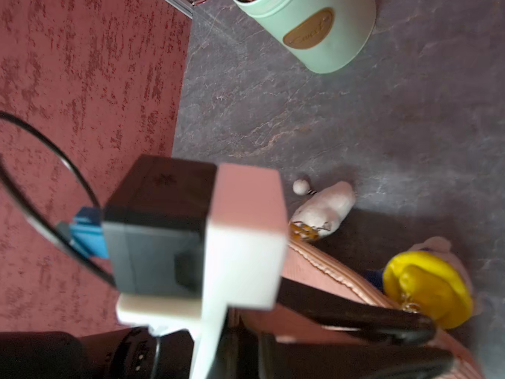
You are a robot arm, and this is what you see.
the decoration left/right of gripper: Right.
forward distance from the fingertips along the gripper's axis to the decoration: 22 cm.
